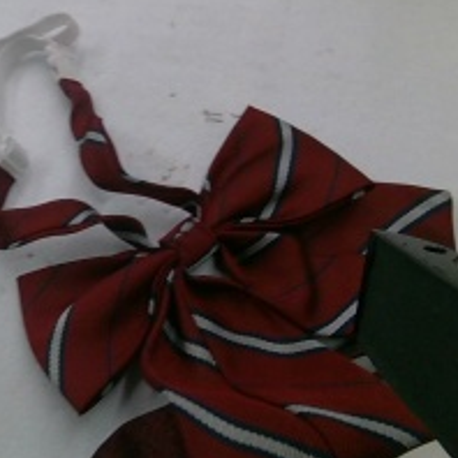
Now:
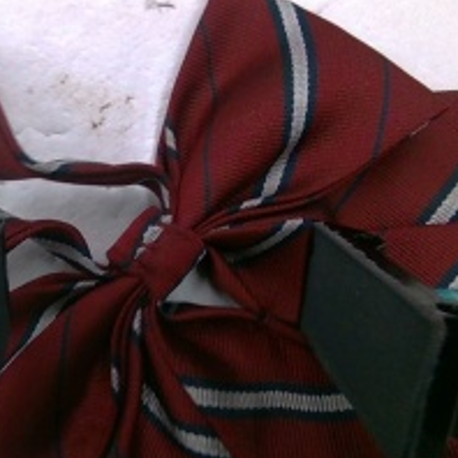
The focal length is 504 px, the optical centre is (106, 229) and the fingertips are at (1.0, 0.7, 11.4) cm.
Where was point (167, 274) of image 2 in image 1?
[192, 251]
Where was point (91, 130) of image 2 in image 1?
[162, 180]
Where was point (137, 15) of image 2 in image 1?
[200, 124]
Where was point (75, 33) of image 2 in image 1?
[161, 129]
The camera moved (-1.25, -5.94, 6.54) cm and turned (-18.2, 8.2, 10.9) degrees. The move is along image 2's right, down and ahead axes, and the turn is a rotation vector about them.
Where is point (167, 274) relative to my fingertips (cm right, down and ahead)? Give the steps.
Same point in image 1: (192, 251)
Lens distortion: small
Corrected for the turn = (192, 251) rotated by (18.2, -8.2, -10.9) degrees = (108, 78)
Parallax in y = 78 - 274 = -196 px
Pixels from centre = 78 - 229 = -151 px
Depth = (focal length * move down - pixels from centre * move ahead) / parallax = (504 * (-5.94) - (-151) * 6.54) / (-196) = (-2993.76 - (-987.54)) / (-196) = -2006.22 / (-196) = 10.2 cm
Right of the camera = (x - centre x) * depth / focal length = (167 - 106) * 10.2 / 504 = 1.2 cm
Down from the camera = (y - centre y) * depth / focal length = (274 - 229) * 10.2 / 504 = 0.9 cm
Offset = (right, down, depth) - fingertips = (1.2, 0.9, 10.2) - (1.0, 0.7, 11.4) = (0.2, 0.2, -1.2) cm
Between the fingers? yes
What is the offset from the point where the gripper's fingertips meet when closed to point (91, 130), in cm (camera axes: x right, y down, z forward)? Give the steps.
Same point in image 1: (162, 180)
Lens distortion: small
Corrected for the turn = (162, 180) rotated by (18.2, -8.2, -10.9) degrees = (64, 5)
Parallax in y = 5 - 130 = -125 px
Pixels from centre = 5 - 229 = -224 px
Depth = (focal length * move down - pixels from centre * move ahead) / parallax = (504 * (-5.94) - (-224) * 6.54) / (-125) = (-2993.76 - (-1464.96)) / (-125) = -1528.8 / (-125) = 12.2 cm
Right of the camera = (x - centre x) * depth / focal length = (91 - 106) * 12.2 / 504 = -0.4 cm
Down from the camera = (y - centre y) * depth / focal length = (130 - 229) * 12.2 / 504 = -2.4 cm
Offset = (right, down, depth) - fingertips = (-0.4, -2.4, 12.2) - (1.0, 0.7, 11.4) = (-1.4, -3.1, 0.8) cm
Between the fingers? no
